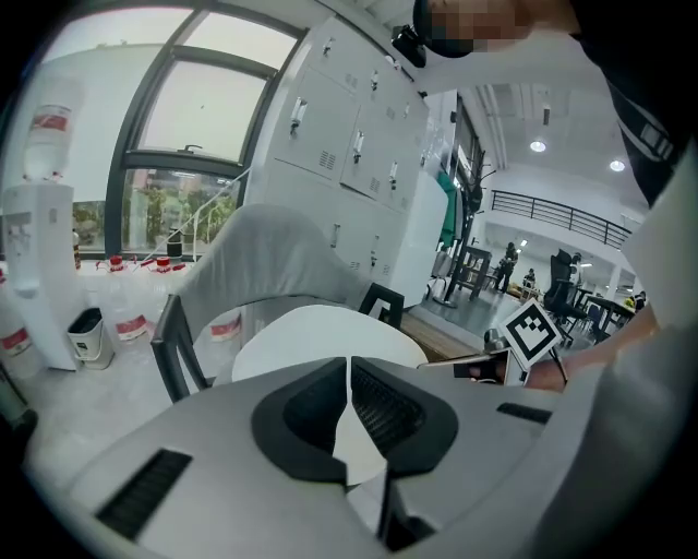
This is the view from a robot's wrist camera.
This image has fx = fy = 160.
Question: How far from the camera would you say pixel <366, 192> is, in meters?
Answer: It's roughly 0.787 meters from the lens.

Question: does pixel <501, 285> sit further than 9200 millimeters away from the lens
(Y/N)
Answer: N

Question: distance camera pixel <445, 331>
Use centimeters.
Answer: 120.6 centimeters from the camera.

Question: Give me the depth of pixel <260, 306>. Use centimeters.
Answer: Roughly 64.1 centimeters from the viewpoint.

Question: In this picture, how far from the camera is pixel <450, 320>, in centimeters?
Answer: Close to 124.4 centimeters.

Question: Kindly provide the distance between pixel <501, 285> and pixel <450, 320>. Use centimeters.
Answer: Best guess: 451.3 centimeters.

